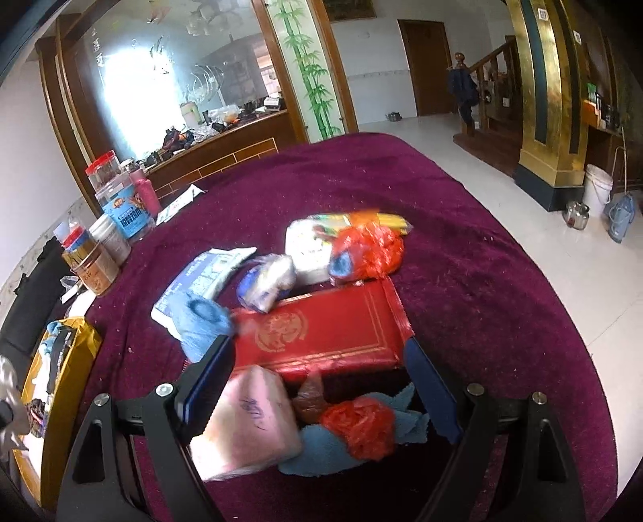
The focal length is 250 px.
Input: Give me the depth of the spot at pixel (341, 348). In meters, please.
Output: Estimated at 0.150 m.
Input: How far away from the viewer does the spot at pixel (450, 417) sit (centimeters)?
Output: About 6.1 cm from the camera.
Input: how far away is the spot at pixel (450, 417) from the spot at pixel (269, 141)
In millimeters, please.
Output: I get 1234 mm.
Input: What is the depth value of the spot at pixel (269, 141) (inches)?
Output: Close to 41.6 in.
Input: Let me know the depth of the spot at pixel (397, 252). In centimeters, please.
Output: 19.3 cm.
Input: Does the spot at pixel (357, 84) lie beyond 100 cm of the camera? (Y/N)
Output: Y
